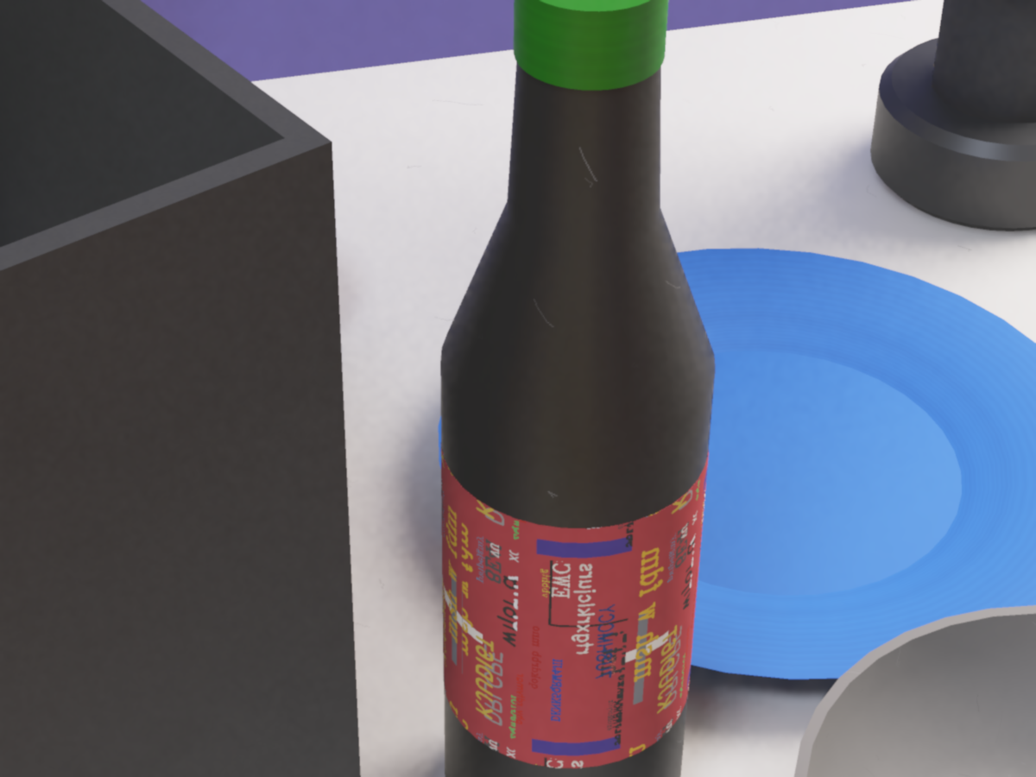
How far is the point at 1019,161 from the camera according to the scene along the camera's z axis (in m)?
0.75

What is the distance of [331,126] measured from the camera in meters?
0.82

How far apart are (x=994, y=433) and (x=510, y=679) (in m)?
0.23

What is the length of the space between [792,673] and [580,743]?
0.09 metres

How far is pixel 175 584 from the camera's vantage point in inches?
17.08

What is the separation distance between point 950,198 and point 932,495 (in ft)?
0.49

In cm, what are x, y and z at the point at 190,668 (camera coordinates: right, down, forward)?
(-6.6, 5.6, 44.9)

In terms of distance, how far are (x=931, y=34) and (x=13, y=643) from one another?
569mm

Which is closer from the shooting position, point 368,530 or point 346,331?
point 368,530

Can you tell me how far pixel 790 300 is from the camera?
724 millimetres

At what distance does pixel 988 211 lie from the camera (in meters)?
0.77

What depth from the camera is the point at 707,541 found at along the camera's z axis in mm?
641

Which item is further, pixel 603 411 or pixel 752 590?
pixel 752 590

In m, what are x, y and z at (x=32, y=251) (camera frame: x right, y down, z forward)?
(-0.081, -0.023, 0.373)

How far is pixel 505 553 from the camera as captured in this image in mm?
488

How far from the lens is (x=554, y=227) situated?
0.45m

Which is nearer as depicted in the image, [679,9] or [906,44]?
[906,44]

